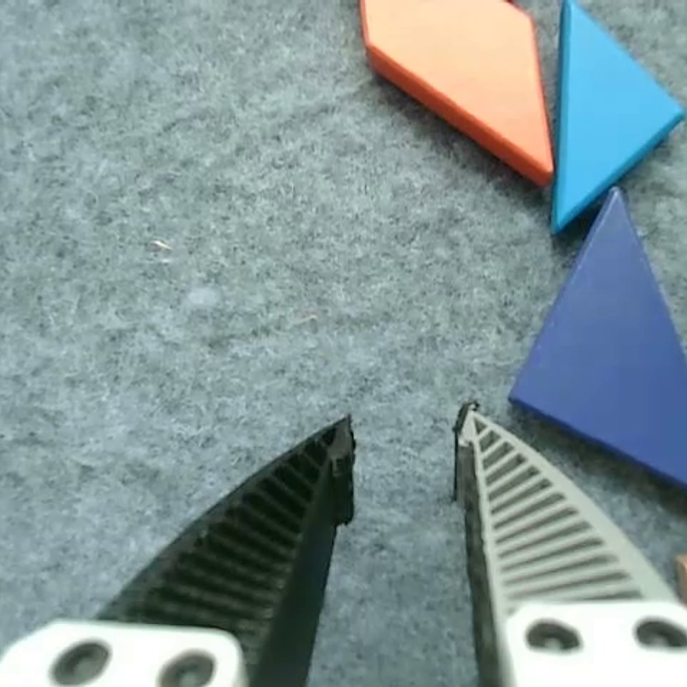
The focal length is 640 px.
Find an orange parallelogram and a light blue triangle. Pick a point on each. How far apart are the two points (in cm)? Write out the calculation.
Orange parallelogram: at (467, 73), depth ≈ 13.3 cm
Light blue triangle: at (606, 116), depth ≈ 12.9 cm
Difference across the image ≈ 2.9 cm
Depth difference = 13.3 - 12.9 = 0.4 cm
Total distance = √(difference across the image² + depth difference²) = √(2.9² + 0.4²) = 2.9 cm
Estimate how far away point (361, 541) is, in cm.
13.7
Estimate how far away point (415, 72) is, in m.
0.14
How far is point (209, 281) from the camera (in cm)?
14.7
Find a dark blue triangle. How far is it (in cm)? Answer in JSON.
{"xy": [617, 359], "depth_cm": 12.4}
